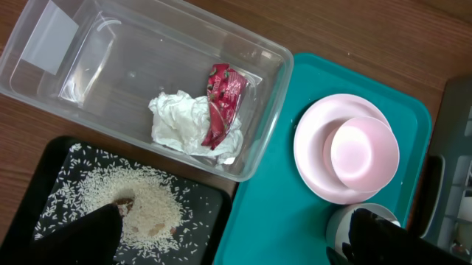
the red wrapper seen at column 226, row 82 depth from viewpoint:
35.9 cm
sideways offset of the red wrapper from fingertips:
1.5 cm left
